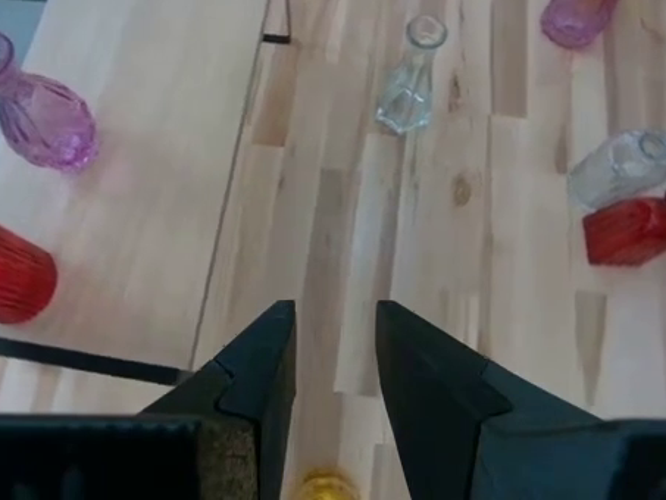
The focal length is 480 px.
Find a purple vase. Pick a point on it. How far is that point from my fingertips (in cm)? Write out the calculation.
Where the fingertips would meet: at (342, 322), depth ≈ 11.0 cm
Purple vase: at (46, 118), depth ≈ 31.6 cm
Ahead = object depth − fingertip depth = 31.6 − 11.0 = 20.6 cm
Right of the fingertips ≈ -17.8 cm
Down from the fingertips ≈ -10.0 cm
Total distance = √(ahead² + right² + down²) = √(20.6² + (-17.8)² + (-10.0)²) = 29.0 cm
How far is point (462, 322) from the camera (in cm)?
46.9
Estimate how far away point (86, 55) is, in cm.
40.3
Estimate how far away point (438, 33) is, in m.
0.421
